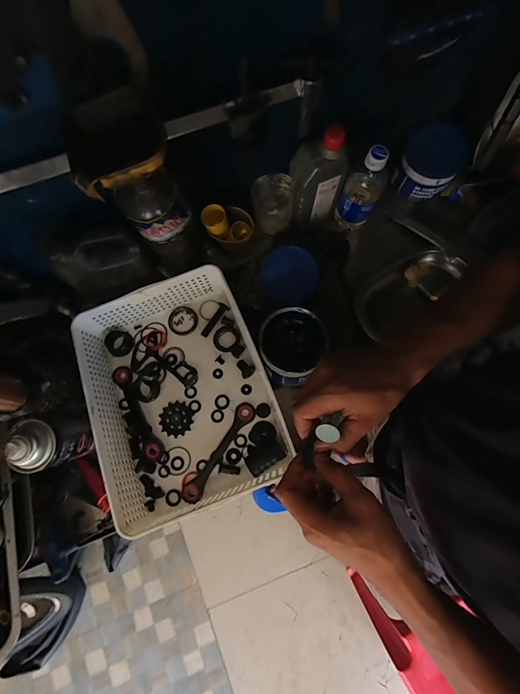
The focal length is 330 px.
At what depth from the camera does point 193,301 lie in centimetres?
57.0

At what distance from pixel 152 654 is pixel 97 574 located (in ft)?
1.135

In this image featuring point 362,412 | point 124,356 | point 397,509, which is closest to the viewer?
point 362,412

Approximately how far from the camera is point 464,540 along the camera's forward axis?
0.289 meters

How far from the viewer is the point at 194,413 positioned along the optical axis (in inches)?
20.57

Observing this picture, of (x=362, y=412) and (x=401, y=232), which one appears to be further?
(x=401, y=232)

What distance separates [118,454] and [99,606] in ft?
3.978

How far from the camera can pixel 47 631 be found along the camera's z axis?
1.208m

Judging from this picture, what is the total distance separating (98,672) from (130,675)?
0.394 ft

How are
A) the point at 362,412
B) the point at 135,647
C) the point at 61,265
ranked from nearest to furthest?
the point at 362,412
the point at 61,265
the point at 135,647

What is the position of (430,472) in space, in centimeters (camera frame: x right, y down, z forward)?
(18.8, 13.8, 36.2)

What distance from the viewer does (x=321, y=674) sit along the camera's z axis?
1161mm

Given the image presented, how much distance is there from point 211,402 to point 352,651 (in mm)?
1245

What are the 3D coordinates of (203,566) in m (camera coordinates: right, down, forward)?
(-0.216, 0.840, 1.256)

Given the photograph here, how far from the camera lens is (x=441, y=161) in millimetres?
585

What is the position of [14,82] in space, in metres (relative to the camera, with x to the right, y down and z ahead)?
(-0.216, -0.232, 0.287)

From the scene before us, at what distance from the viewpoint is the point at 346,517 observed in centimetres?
30.2

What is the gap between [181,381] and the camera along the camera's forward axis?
52.8cm

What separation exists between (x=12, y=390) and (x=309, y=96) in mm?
458

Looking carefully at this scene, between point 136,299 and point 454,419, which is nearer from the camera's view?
point 454,419

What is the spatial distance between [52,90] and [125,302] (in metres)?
0.270

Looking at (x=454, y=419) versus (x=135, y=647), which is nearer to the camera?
(x=454, y=419)

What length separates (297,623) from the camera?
3.850ft
